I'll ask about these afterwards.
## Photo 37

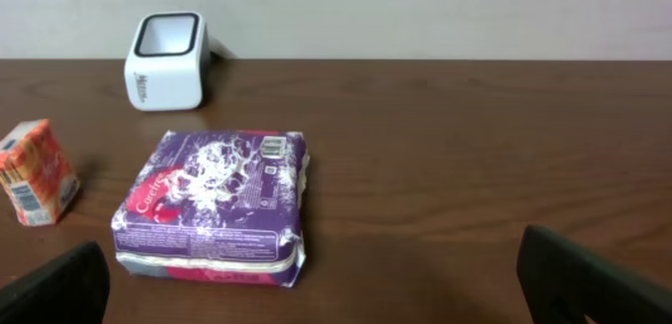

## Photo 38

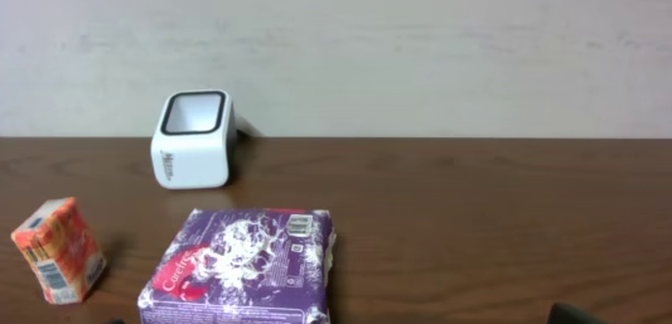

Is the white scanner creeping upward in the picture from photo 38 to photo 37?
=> Yes
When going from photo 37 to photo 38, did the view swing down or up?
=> Up
